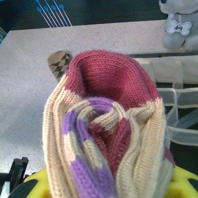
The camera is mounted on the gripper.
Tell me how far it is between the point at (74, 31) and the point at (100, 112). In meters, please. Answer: 0.656 m
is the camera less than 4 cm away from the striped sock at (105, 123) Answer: no
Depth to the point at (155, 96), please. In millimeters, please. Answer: 77 mm
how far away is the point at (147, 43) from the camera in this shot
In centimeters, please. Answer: 50.9 cm
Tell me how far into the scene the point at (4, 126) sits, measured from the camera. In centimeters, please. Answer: 54.4 cm
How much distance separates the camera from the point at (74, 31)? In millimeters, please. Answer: 662 mm
